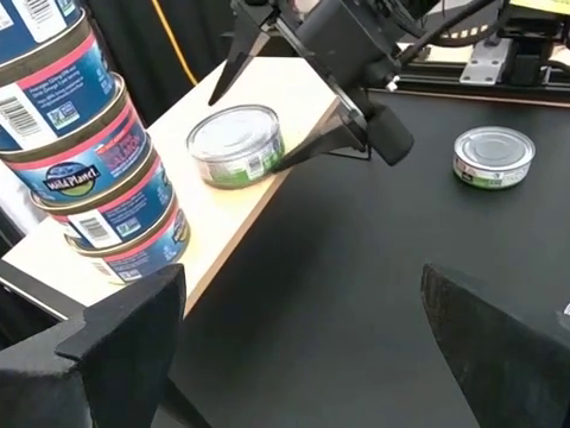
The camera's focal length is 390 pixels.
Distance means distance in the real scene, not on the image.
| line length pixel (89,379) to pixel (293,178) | 52.2 cm |
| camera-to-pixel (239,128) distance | 34.2 cm |
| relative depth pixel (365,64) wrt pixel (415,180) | -27.4 cm |
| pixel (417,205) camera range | 49.5 cm |
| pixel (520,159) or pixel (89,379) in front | pixel (89,379) |
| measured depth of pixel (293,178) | 57.4 cm |
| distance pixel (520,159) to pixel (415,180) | 12.2 cm |
